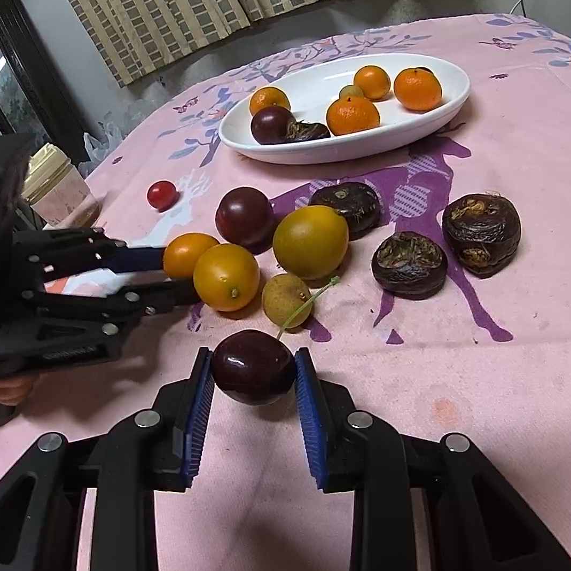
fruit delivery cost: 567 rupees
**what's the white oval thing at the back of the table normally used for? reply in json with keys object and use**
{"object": "white plate", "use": "serving or holding food"}

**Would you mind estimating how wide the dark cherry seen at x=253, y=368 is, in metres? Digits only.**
0.030

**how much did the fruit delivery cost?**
the fruit delivery cost 567 rupees.

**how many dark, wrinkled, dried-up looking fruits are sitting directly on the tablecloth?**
three of them

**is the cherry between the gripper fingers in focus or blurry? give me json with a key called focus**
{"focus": "in focus"}

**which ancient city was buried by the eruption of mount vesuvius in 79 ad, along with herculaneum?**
pompeii

